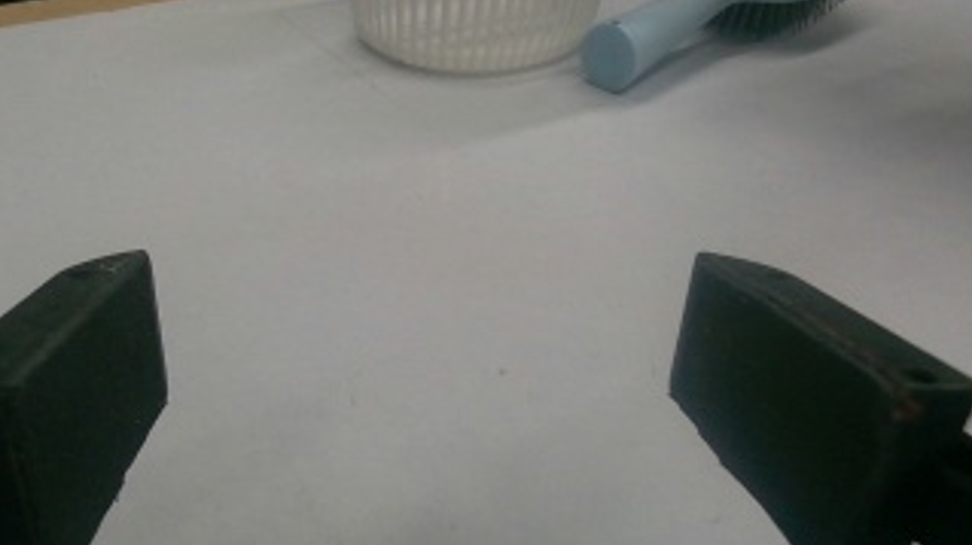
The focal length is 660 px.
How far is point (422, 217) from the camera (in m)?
0.234
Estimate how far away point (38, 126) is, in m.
0.272
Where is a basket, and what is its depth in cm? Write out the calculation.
Location: (449, 19)
Edge pixels: (354, 19), (592, 19)
Apparent size = 592 - 354 = 238 px
Physical size ≈ 11.6 cm
Distance from the camera = focal length * physical size / apparent size = 660 * 11.6 / 238 = 32.2 cm
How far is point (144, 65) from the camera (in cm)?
31.8
